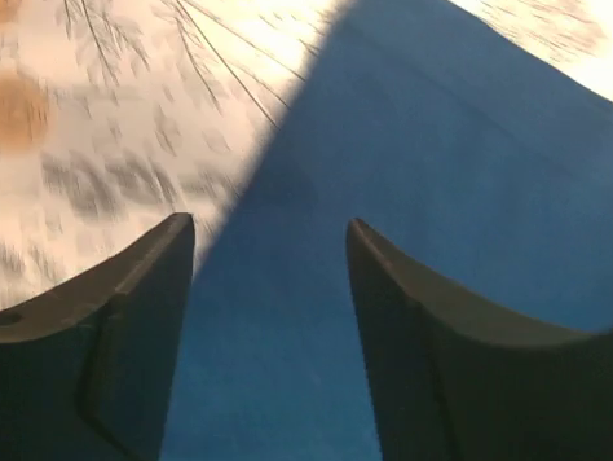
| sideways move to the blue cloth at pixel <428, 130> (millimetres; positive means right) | 59 |
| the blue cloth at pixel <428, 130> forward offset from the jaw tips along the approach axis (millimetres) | 49 |
